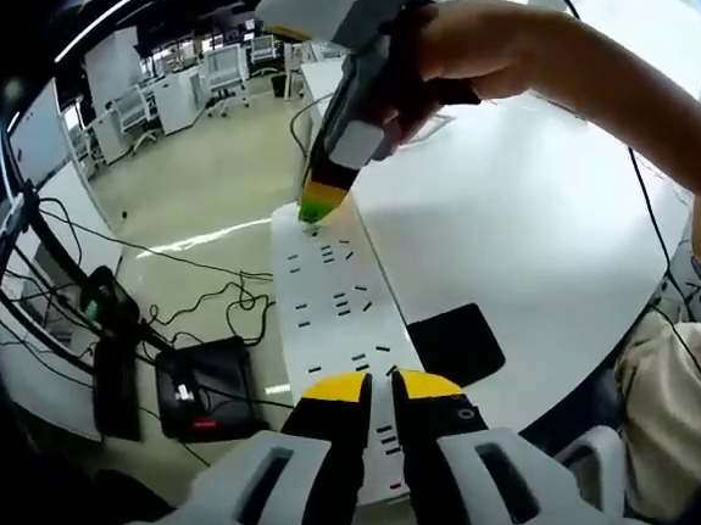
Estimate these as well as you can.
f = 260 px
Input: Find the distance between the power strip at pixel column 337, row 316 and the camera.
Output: 150 millimeters
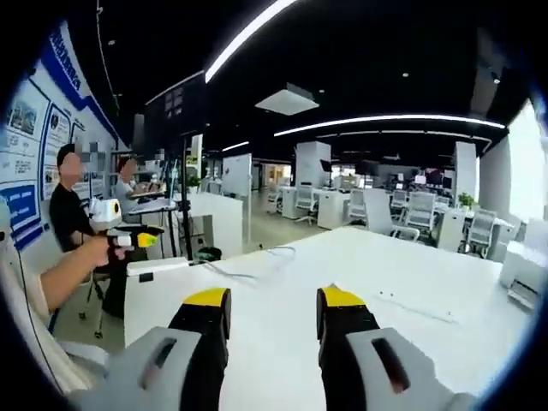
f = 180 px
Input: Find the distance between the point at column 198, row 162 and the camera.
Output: 3160 millimeters
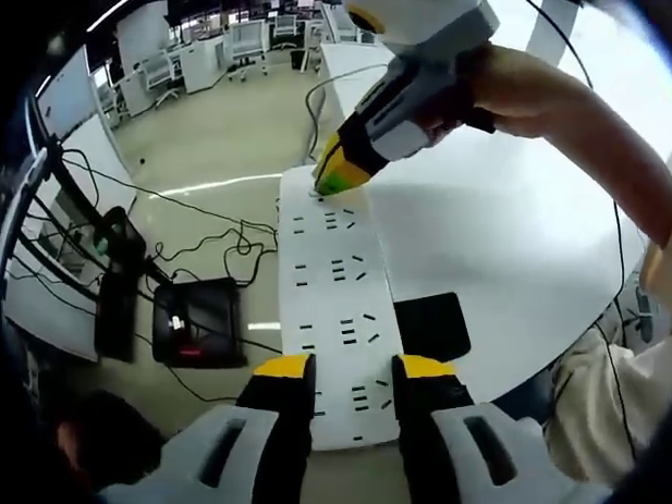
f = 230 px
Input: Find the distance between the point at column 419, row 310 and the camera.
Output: 152 millimeters
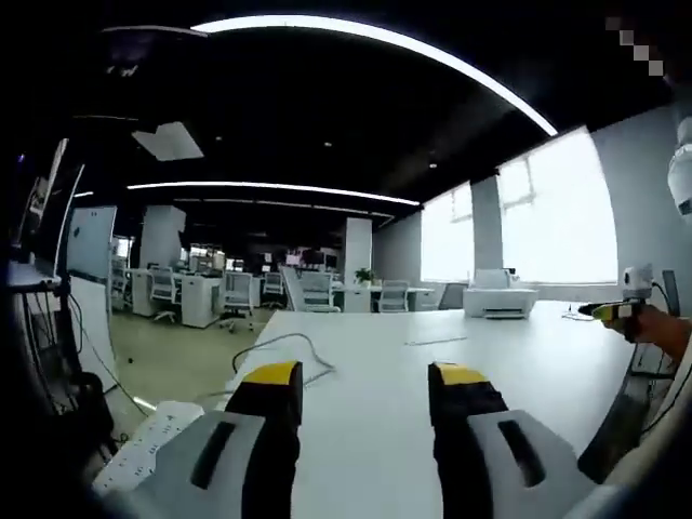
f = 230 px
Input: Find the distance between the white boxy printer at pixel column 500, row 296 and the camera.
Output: 1045 millimeters
